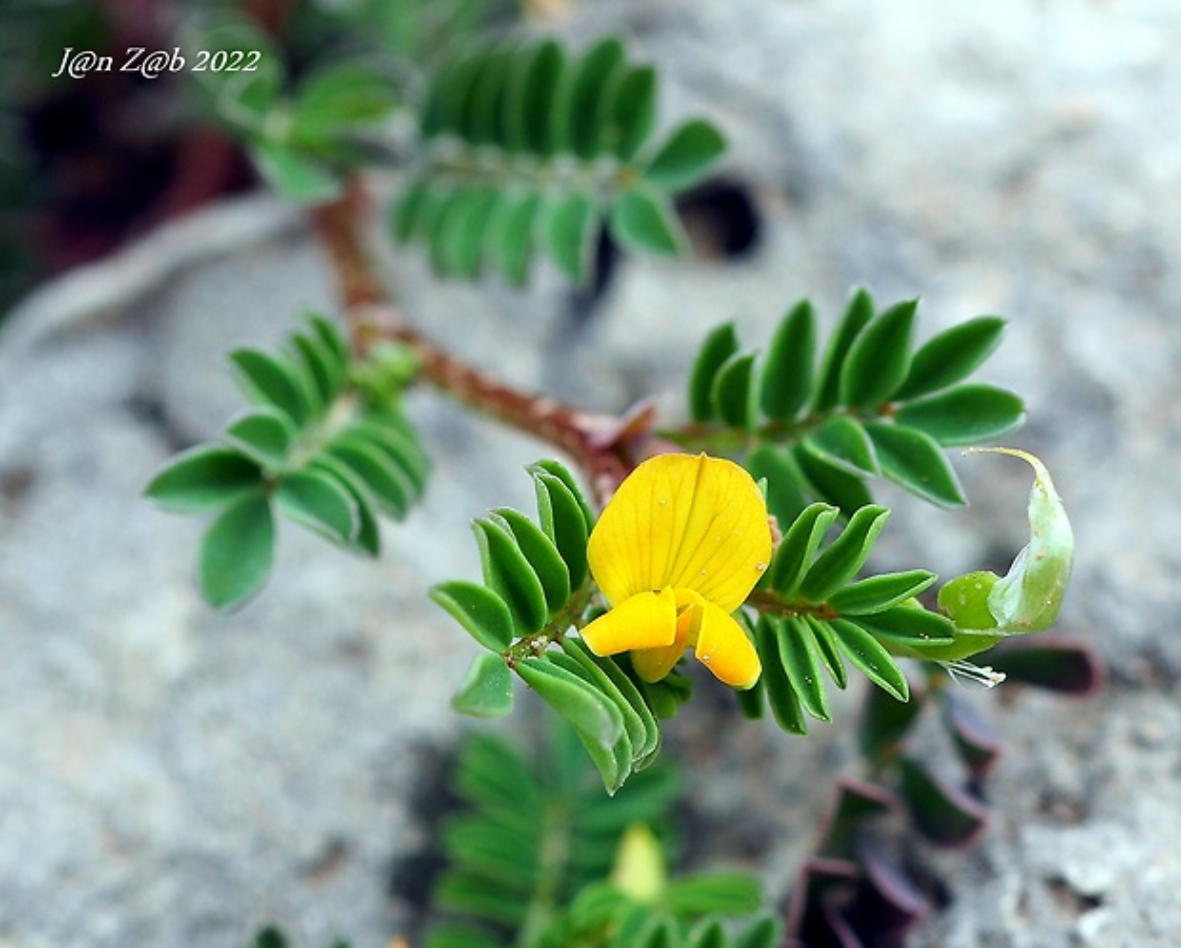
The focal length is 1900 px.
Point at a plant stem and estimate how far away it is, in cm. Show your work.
Location: (461, 375)
Endpoints: (313, 219), (621, 478)
Size in pixels = sqrt((621 - 313)^2 + (478 - 219)^2) = 402 px
Physical size: about 1.8 cm
Depth = focal length * physical size / size in pixels = 1900 * 1.8 / 402 = 8.5 cm
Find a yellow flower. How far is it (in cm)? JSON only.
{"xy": [680, 566], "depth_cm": 6.4}
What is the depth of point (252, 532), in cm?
7.6
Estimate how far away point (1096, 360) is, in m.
0.09
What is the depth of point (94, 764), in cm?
8.5
